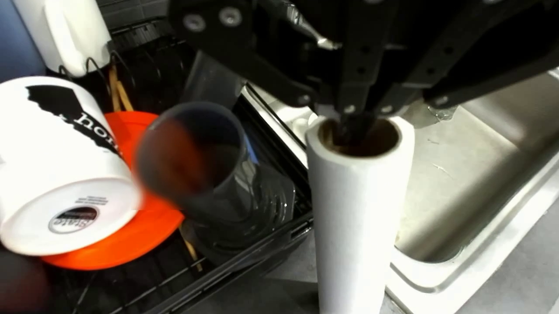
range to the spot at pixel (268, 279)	37.1 cm
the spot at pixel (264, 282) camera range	36.9 cm
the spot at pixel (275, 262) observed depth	37.9 cm
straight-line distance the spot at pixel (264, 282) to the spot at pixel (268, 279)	0.5 cm
